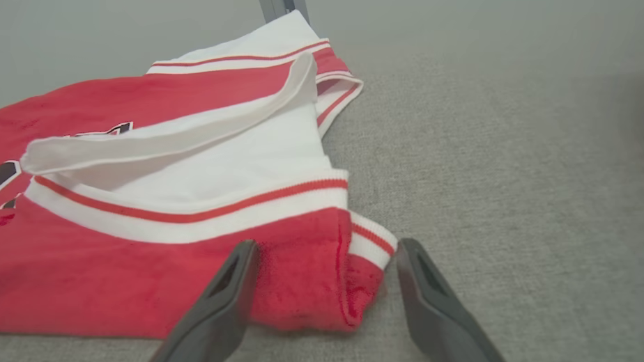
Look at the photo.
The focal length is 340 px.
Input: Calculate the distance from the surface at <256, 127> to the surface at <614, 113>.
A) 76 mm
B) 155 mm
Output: B)
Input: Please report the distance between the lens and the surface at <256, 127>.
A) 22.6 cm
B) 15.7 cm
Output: B)
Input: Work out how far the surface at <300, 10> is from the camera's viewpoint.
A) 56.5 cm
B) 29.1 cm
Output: A)
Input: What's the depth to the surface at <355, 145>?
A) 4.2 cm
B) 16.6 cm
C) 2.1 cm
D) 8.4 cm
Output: B)
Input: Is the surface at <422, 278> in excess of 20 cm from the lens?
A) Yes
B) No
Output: B)
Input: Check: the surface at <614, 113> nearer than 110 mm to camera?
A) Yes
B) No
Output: B)
